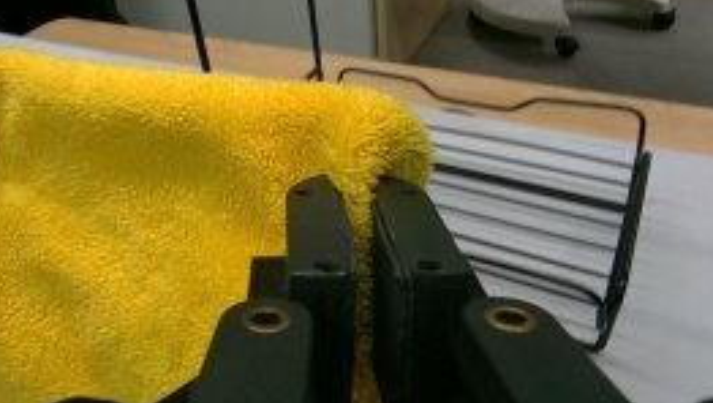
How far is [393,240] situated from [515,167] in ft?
1.076

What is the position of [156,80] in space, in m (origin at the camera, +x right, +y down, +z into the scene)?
(-0.046, -0.028, 0.132)

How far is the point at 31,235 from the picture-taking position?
0.482 feet

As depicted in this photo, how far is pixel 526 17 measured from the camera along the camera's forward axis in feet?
5.844

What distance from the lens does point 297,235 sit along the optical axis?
3.27 inches

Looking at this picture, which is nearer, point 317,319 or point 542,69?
point 317,319

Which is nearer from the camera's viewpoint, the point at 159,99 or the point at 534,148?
the point at 159,99

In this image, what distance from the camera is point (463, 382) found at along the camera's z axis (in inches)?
2.92

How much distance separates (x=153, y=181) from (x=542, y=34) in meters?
1.831

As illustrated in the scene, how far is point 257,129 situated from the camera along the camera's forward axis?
0.114m

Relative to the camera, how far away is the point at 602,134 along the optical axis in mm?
448

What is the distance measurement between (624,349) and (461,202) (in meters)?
0.124

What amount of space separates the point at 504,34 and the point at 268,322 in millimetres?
2005

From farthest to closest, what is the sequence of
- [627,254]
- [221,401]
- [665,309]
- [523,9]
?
[523,9] → [665,309] → [627,254] → [221,401]

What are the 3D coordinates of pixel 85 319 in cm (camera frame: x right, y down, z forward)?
(-6.8, 3.0, 14.2)

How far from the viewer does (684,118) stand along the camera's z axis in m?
0.462

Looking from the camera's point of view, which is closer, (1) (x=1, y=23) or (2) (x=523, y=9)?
(1) (x=1, y=23)

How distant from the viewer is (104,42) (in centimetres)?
64.8

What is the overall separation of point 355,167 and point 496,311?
0.037 m

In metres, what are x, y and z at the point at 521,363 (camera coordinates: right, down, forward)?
(0.017, 0.017, 0.063)

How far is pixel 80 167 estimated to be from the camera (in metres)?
0.143

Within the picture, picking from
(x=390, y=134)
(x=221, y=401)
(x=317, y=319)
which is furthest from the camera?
(x=390, y=134)
